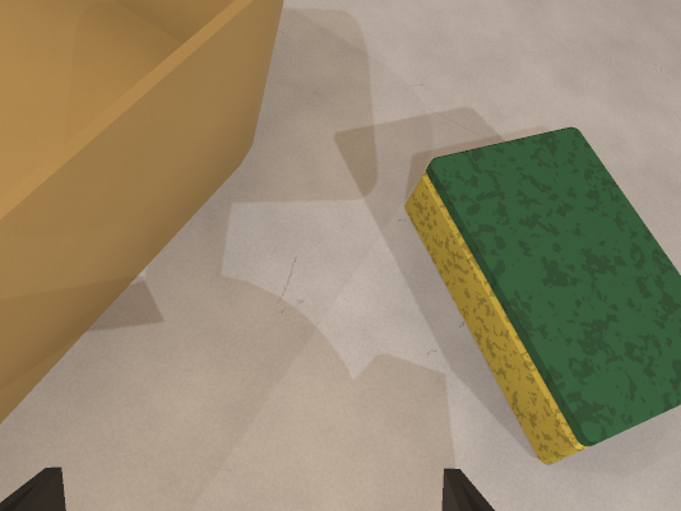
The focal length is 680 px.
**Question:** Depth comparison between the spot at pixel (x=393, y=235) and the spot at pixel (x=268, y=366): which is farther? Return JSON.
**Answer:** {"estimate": "spot at pixel (x=393, y=235)"}

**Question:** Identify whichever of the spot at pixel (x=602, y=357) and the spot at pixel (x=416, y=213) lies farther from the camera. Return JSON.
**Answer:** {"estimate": "spot at pixel (x=416, y=213)"}

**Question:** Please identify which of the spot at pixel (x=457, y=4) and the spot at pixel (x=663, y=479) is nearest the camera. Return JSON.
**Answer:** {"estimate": "spot at pixel (x=663, y=479)"}

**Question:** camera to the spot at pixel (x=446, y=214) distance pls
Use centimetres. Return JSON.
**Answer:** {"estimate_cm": 21.0}

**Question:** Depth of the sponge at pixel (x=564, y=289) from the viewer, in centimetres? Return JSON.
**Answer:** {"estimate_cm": 19.8}

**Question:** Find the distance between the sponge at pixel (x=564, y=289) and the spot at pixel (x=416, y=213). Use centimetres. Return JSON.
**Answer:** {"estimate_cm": 5.3}

